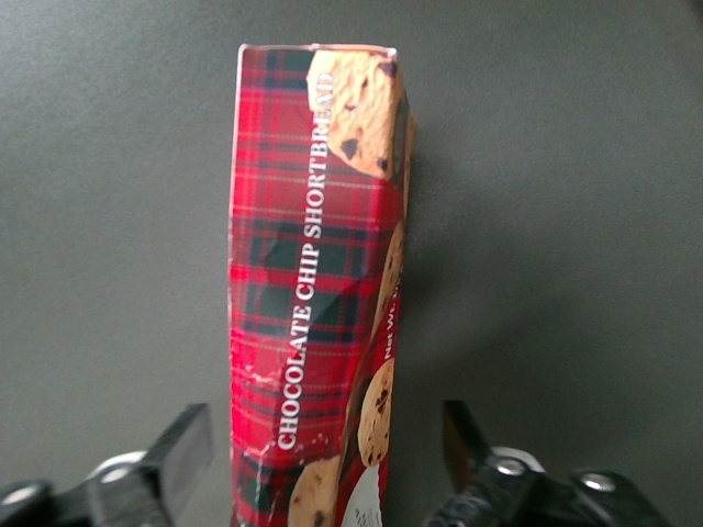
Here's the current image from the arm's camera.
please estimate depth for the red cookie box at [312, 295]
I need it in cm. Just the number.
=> 11.2
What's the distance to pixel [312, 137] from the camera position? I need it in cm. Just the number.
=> 11.0
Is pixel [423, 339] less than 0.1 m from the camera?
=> no
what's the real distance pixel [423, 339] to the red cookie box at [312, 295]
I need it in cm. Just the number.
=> 9.3
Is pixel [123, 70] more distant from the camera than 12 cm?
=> yes
